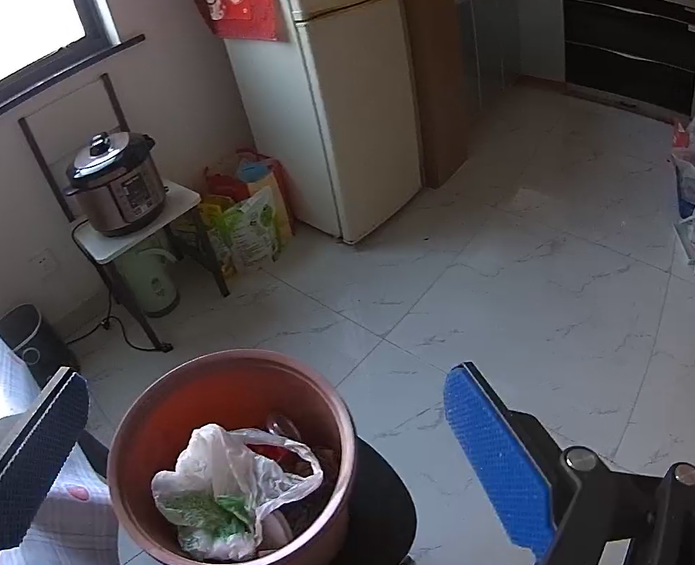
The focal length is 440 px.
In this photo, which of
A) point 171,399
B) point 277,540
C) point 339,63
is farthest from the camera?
point 339,63

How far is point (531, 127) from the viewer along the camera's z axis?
2222 mm

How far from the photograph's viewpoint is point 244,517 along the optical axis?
1.325 feet

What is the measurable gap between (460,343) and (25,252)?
152.4cm

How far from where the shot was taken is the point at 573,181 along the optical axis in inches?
71.94

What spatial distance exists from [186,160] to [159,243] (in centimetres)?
39.2

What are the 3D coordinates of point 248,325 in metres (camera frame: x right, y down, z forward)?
(-0.336, 0.149, 1.495)

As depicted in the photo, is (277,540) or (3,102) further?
(3,102)

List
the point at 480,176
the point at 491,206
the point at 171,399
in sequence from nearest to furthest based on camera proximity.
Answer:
the point at 171,399
the point at 491,206
the point at 480,176

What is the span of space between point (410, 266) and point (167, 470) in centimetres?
124.7

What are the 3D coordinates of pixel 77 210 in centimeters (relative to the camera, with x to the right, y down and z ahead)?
(-97.7, -25.3, 138.0)

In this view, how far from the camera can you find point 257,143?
67.20 inches

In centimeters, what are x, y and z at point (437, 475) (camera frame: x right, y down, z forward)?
(24.3, 48.5, 103.2)

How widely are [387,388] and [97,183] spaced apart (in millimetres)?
1012

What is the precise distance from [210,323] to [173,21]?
1150mm

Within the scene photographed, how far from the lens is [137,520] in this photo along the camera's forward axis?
358mm

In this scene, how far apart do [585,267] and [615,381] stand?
47.8cm

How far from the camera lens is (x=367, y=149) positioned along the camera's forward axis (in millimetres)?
1523

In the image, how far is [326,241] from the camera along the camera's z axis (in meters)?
1.759

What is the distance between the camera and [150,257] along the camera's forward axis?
1.438 meters

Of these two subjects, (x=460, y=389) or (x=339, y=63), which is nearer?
(x=460, y=389)

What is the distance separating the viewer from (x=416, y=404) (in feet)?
3.906
